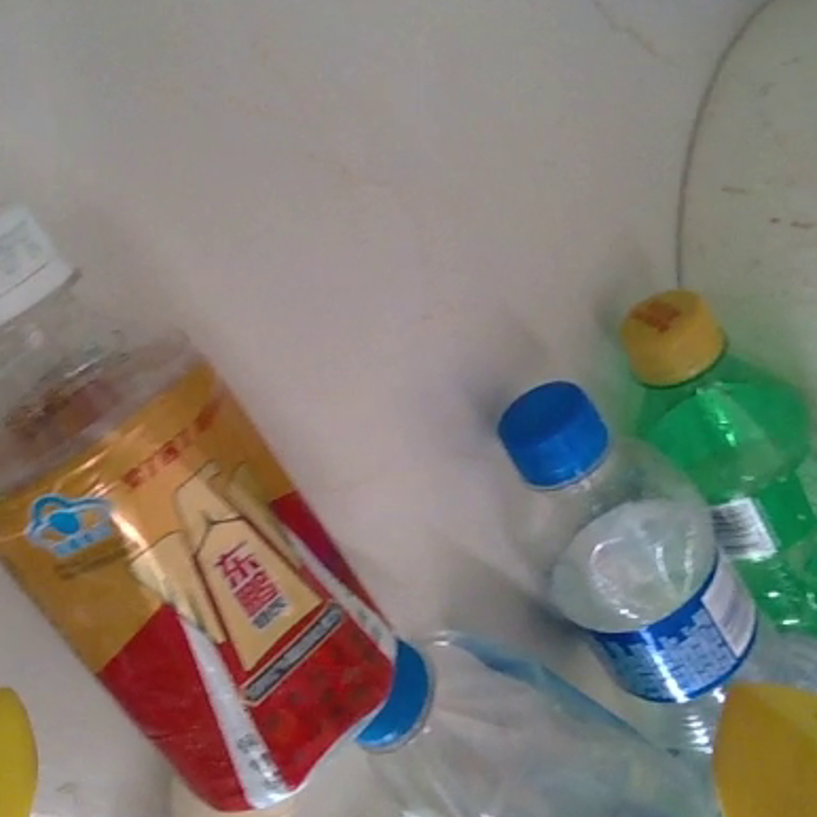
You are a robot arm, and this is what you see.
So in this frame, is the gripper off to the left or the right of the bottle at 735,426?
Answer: left
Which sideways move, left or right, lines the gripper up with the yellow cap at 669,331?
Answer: right
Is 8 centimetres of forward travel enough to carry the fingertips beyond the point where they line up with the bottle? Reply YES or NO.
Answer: NO
